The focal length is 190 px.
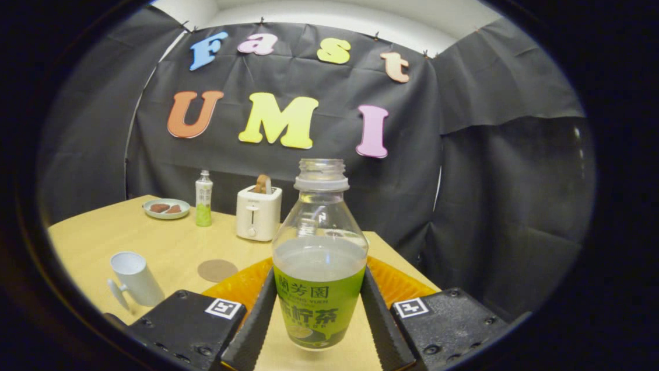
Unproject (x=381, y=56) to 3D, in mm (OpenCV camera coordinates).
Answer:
(329, -879, 834)

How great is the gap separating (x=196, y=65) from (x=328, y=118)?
855mm

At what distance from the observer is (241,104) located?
72.9 cm

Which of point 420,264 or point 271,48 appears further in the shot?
point 420,264

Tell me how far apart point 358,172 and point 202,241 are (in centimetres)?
69.9

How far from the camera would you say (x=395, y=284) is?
0.308ft

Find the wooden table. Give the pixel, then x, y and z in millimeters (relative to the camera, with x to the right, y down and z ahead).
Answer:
[175,249], at (-385, 188, 323)

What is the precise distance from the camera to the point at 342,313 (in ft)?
0.334

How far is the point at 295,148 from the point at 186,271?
683mm

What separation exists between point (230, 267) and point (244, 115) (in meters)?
0.720

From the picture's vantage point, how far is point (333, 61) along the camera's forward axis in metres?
0.776

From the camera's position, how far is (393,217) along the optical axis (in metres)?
0.887

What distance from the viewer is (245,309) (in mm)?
66

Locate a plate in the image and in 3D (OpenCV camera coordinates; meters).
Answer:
(166, 208), at (-0.609, 0.105, 0.498)

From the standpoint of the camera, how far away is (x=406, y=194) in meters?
0.887

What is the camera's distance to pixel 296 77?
76.6cm

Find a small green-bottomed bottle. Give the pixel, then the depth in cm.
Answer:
[203, 199], 51.1 cm

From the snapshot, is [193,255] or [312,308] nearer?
[312,308]

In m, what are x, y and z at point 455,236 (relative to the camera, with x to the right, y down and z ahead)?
(0.612, 0.286, 0.725)

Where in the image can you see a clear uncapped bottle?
[319,295]

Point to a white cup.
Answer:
(136, 280)

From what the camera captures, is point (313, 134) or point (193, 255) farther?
point (313, 134)

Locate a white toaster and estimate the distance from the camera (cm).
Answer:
(258, 213), 51.4 cm
